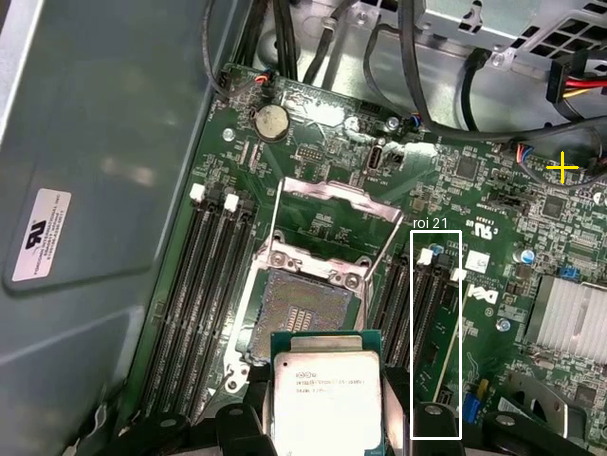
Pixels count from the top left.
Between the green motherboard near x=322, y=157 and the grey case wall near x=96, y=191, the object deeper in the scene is the green motherboard.
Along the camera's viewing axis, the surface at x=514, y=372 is 7.9in out.
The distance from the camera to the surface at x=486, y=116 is 9.5in.
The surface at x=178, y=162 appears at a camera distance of 8.5in.
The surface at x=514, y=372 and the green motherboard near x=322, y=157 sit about 6.4in from each other.
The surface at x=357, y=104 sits 9.1in from the camera.
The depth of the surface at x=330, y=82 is 9.6in.
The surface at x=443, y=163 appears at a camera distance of 9.1in.
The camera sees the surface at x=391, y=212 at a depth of 8.7in.
